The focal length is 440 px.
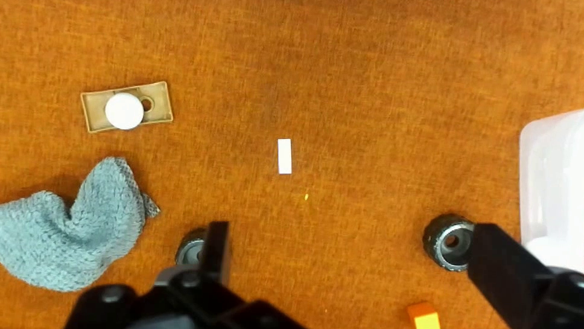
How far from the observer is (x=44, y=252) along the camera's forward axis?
421mm

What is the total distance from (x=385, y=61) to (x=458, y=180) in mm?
154

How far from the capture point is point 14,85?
46.4 centimetres

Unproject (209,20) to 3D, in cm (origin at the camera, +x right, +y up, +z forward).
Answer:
(-8.7, 15.1, 46.8)

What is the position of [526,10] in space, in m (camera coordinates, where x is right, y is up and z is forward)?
(0.245, 0.161, 0.486)

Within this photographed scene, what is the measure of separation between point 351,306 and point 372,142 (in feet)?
0.643

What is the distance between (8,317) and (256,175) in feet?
1.125

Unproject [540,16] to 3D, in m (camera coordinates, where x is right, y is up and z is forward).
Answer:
(0.261, 0.155, 0.488)

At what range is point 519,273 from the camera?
13.2cm

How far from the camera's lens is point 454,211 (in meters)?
0.507

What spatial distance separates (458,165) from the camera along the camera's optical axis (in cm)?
50.0

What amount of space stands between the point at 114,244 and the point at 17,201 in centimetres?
11.0

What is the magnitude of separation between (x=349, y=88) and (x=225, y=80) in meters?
0.133

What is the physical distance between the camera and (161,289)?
0.374 feet

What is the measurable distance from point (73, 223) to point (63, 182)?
0.082 metres

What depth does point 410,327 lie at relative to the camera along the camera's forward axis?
1.743ft

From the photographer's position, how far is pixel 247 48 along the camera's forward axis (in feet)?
1.554

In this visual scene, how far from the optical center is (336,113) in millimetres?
487
